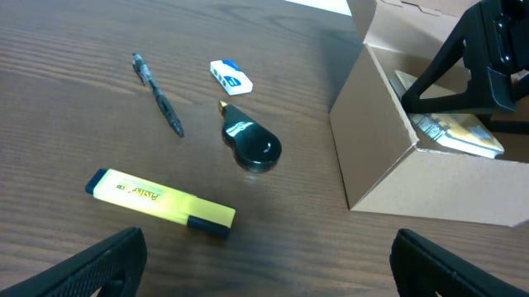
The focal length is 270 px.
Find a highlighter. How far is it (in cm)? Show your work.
Position in the image: (114, 186)
Endpoints: (91, 179), (231, 223)
Size in pixels = √((231 − 91)² + (223 − 179)²) = 147 px
Real size ≈ 11.4 cm
Distance = focal length × real size ÷ size in pixels = 270 × 11.4 ÷ 147 = 20.9 cm
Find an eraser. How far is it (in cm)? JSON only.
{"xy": [234, 81], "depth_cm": 31.5}
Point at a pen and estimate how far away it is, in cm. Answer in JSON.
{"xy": [138, 64], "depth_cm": 30.9}
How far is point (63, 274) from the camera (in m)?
0.063
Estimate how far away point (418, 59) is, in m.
0.286
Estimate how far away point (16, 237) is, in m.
0.183
